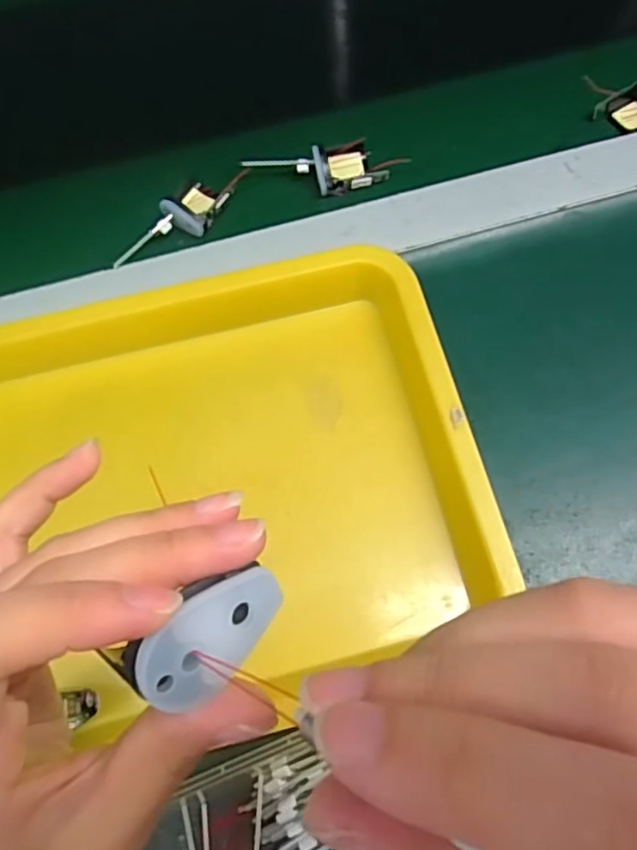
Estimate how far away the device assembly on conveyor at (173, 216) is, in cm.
43.6
